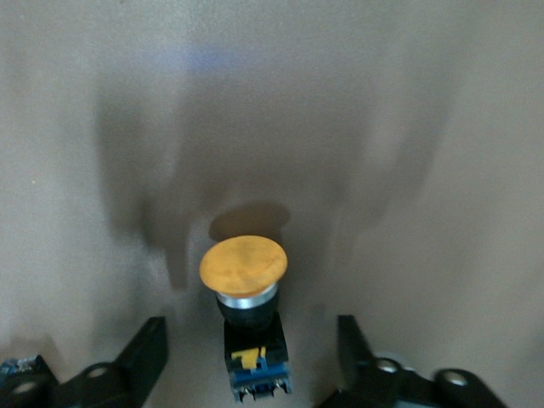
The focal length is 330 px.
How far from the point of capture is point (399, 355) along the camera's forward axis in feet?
0.729

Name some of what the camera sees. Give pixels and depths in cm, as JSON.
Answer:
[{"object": "yellow button", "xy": [244, 270], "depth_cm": 14.2}]

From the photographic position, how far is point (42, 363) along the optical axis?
17.6 centimetres

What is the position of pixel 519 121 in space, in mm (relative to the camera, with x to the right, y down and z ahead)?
(121, -41, 160)

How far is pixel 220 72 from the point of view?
0.427 feet

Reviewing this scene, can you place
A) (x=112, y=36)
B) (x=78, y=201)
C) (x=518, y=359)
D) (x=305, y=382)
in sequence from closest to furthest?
(x=112, y=36)
(x=78, y=201)
(x=305, y=382)
(x=518, y=359)

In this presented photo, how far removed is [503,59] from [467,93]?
20 mm

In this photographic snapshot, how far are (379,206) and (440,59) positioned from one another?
2.81 inches

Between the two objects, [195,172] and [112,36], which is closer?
[112,36]

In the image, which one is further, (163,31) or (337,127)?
(337,127)

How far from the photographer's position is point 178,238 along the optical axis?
0.520 ft

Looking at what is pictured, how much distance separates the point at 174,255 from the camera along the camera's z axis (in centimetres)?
16.2

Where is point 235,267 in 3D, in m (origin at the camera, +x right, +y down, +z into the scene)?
(-0.017, 0.027, 0.143)

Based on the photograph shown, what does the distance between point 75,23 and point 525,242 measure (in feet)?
0.825

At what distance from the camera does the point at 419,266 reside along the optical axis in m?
0.190

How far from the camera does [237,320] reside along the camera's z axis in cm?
14.9

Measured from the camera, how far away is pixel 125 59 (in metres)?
0.123

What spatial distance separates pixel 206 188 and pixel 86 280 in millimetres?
77
